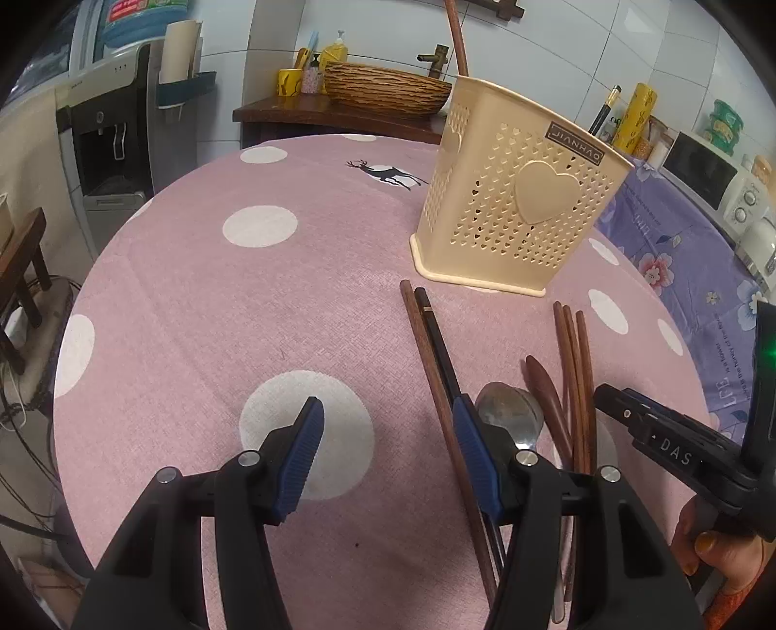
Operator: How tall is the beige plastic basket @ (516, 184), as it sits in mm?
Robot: about 148 millimetres
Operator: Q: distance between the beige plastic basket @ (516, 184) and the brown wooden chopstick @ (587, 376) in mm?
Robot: about 154 millimetres
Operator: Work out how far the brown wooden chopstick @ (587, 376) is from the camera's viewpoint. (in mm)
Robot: about 195 millimetres
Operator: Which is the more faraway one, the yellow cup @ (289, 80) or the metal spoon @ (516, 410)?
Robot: the yellow cup
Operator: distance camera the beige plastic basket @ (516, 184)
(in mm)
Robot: about 168 millimetres
